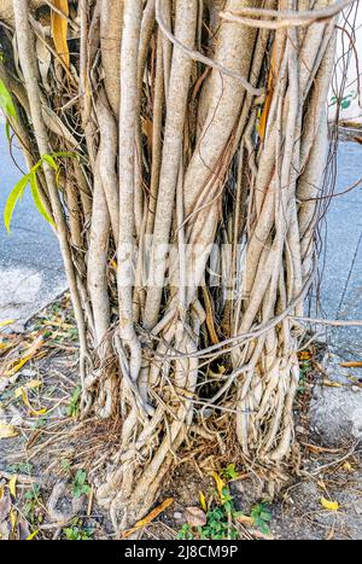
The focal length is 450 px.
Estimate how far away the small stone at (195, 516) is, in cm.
114.5
